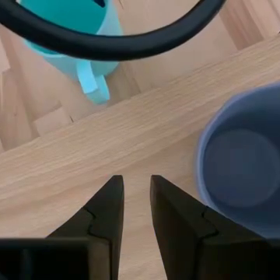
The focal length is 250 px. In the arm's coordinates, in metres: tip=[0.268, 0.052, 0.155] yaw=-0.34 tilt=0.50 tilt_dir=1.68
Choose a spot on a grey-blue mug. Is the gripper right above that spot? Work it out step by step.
Grey-blue mug: at (262, 163)
Spot straight below the gripper: (163, 173)
Gap right in the picture ~ 0.082 m
Gap up in the picture ~ 0.011 m
Picture right, in the arm's axes = (cos(yaw), sin(yaw)) = (cos(-0.34), sin(-0.34)) = (0.943, -0.333)
Picture up, in the arm's axes = (-sin(yaw), cos(yaw)) = (0.333, 0.943)
Move = gap right * picture right + gap up * picture up = 0.082 * (0.943, -0.333) + 0.011 * (0.333, 0.943) = (0.081, -0.017) m
New position = tip + move = (0.268, 0.052) + (0.081, -0.017) = (0.349, 0.035) m
Distance to move = sqrt(0.081**2 + (-0.017)**2) = 0.083 m
Lined up (within 0.02 m)? 0.083 >= 0.02, so no
